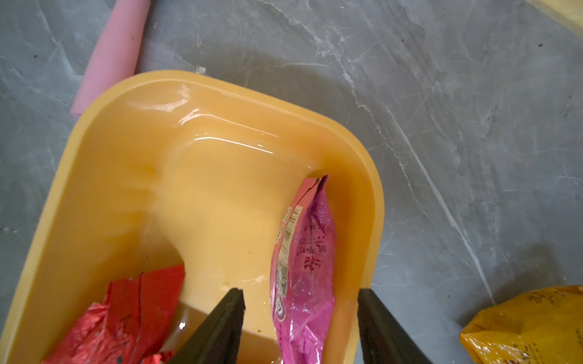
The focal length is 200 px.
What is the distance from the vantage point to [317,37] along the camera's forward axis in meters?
0.182

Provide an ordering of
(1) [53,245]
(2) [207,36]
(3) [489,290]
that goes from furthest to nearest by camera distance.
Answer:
(3) [489,290], (2) [207,36], (1) [53,245]

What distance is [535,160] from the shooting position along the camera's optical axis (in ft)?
0.669

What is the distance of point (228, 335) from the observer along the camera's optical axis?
7.7cm

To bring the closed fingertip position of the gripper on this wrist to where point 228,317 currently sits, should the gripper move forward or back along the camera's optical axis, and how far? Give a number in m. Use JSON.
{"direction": "back", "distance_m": 0.020}

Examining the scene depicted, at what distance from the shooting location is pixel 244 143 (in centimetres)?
16.5

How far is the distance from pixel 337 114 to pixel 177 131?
0.129 meters

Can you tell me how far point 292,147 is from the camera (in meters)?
0.158

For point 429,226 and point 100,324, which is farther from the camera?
point 429,226

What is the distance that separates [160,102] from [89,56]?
10.9 centimetres

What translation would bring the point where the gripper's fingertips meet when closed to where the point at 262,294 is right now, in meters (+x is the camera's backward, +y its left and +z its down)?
(-0.070, 0.028, 0.034)

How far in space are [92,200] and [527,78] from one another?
37.6cm

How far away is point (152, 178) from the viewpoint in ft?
0.504

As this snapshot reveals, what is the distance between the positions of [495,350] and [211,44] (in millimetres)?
330

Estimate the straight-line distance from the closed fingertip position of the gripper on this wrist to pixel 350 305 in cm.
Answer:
3.9

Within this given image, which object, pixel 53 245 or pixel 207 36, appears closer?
pixel 53 245

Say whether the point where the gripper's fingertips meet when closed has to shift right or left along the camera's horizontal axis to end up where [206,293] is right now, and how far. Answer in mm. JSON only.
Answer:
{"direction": "left", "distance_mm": 72}

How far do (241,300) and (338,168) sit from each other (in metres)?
0.092

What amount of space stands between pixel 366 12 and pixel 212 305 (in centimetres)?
27.2

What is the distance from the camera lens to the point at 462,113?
0.643 ft

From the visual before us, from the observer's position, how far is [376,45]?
0.618ft

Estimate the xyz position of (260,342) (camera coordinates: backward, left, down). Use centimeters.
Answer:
(-16.3, 2.9, 11.9)

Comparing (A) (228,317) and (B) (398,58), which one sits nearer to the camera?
(A) (228,317)

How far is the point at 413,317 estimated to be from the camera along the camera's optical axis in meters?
0.181

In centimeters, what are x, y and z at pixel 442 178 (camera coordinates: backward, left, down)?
(-19.0, -13.5, -0.4)

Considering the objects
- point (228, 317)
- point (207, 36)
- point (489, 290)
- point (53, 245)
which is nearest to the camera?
point (228, 317)

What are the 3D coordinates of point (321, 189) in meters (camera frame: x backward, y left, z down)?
(-0.124, -0.015, 0.004)
